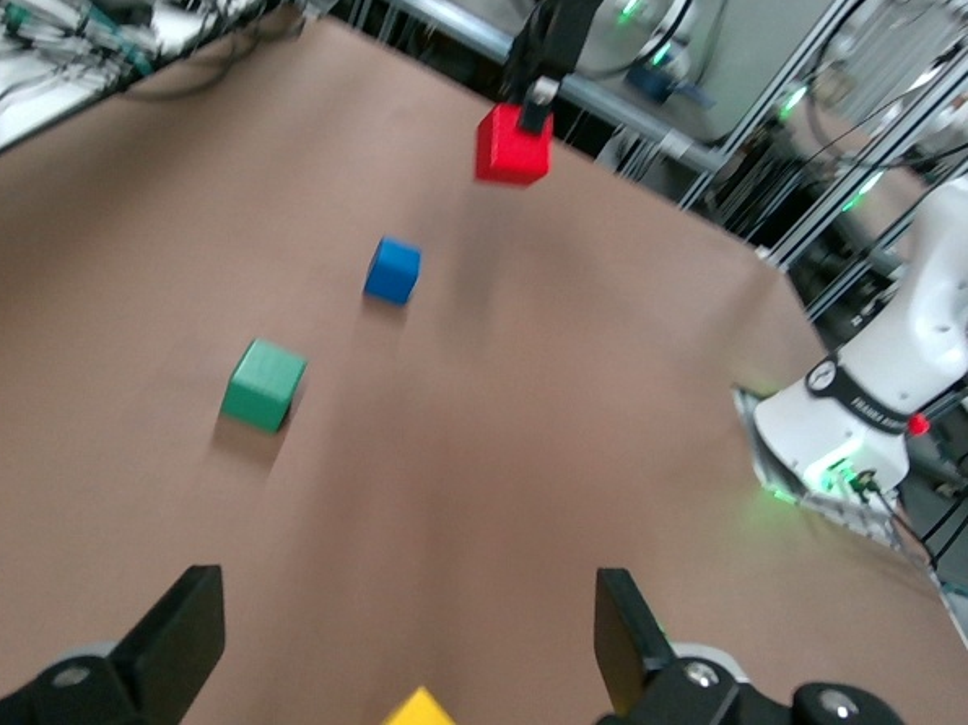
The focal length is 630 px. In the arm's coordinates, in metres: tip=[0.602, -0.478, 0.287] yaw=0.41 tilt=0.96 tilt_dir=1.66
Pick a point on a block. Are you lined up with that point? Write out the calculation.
Block: pixel (264, 379)
Where the gripper would land if lowered vertically: below the image
Error right in the image ≈ -0.041 m
Error up in the image ≈ 0.283 m
Image right, in the arm's axes = (cos(yaw), sin(yaw)) = (cos(0.41), sin(0.41)) = (0.917, 0.399)
Image up, in the arm's axes = (-sin(yaw), cos(yaw)) = (-0.399, 0.917)
Move = error right × image right + error up × image up = -0.041 × (0.917, 0.399) + 0.283 × (-0.399, 0.917) = (-0.151, 0.243) m
Target = tip + move = (0.602, -0.478) + (-0.151, 0.243) = (0.451, -0.235) m
Distance to move = √((-0.151)² + 0.243²) = 0.286 m
Lined up (within 0.02 m)? 0.286 ≥ 0.02, so no
